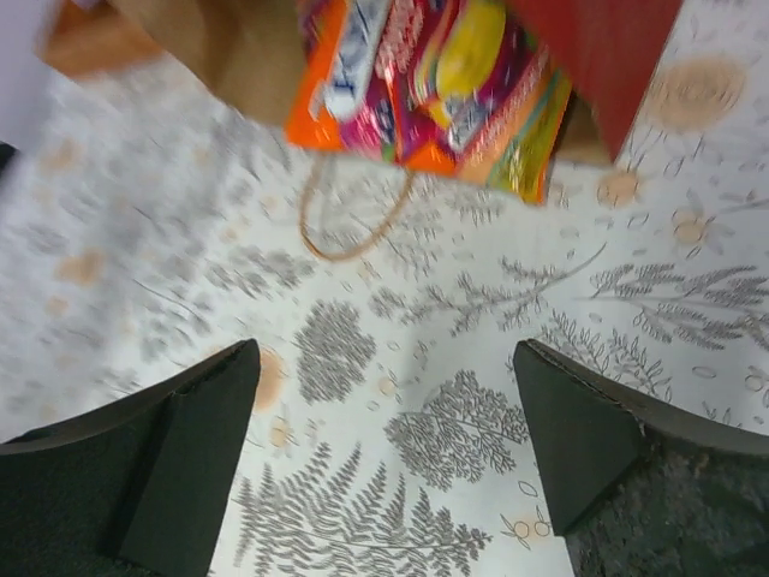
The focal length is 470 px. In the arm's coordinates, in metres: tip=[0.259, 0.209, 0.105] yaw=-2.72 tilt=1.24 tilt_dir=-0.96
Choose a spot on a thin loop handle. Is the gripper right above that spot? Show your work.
Thin loop handle: at (351, 221)
Spot straight below the gripper: (487, 387)
Offset right in the picture ≈ -0.083 m
Offset up in the picture ≈ 0.111 m
Picture right, in the arm's axes = (cos(yaw), sin(yaw)) = (cos(-2.72), sin(-2.72)) = (-0.912, -0.409)
Picture up, in the arm's axes = (-sin(yaw), cos(yaw)) = (0.409, -0.912)
Move = offset right × picture right + offset up × picture up = -0.083 × (-0.912, -0.409) + 0.111 × (0.409, -0.912) = (0.121, -0.067) m
Target = tip + move = (0.259, 0.209) + (0.121, -0.067) = (0.380, 0.142) m
Distance to move = √(0.121² + (-0.067)²) = 0.138 m
Lined up (within 0.02 m)? 0.138 ≥ 0.02, so no
